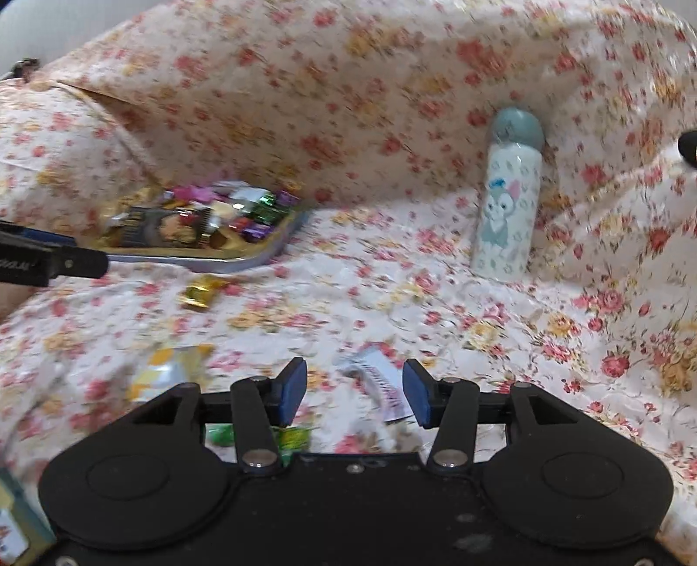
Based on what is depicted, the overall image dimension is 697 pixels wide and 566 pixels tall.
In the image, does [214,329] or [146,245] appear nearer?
[214,329]

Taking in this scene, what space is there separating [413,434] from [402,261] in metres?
0.21

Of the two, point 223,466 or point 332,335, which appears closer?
point 223,466

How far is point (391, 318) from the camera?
0.28 metres

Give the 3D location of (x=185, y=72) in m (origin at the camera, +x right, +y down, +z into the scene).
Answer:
(-0.245, -0.302, 0.343)

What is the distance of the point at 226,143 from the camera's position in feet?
1.46

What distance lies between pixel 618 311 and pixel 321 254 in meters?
0.31

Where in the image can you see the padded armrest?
(52,144)

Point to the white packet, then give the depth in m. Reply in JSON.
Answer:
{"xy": [381, 383], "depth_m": 0.209}

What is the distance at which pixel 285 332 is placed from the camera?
0.27m

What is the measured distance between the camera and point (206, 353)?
24.1 cm

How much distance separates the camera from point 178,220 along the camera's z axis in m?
0.34

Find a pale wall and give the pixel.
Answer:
(57, 21)

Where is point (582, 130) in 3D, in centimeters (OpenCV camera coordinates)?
(24.8, -17.1, 26.7)

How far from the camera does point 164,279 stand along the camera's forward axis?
32.7 cm

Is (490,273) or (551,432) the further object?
(490,273)

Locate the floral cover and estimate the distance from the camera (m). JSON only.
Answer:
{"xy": [500, 340], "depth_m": 0.254}

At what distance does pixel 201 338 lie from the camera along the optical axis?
258mm

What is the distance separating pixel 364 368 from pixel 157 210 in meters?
0.32

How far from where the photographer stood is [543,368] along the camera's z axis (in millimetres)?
226

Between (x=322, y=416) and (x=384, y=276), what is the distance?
0.17 m
